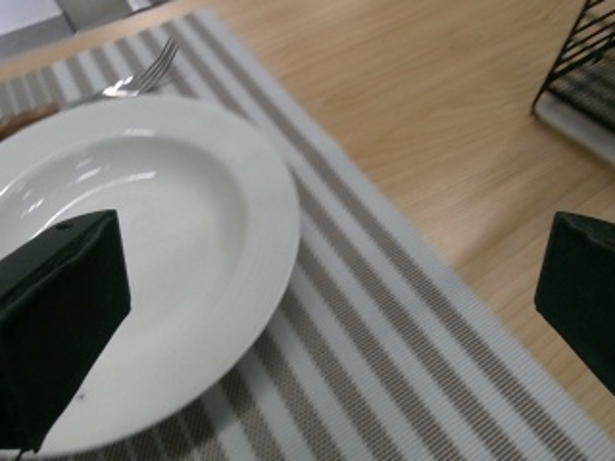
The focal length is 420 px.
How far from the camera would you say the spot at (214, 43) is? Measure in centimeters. 36.8 centimeters
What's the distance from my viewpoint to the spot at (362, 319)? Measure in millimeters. 223 millimeters
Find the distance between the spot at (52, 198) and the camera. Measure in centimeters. 25.8 centimeters
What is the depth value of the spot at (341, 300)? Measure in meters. 0.230 meters
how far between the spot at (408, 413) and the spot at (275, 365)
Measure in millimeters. 68 millimeters
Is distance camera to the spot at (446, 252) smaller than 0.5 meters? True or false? true
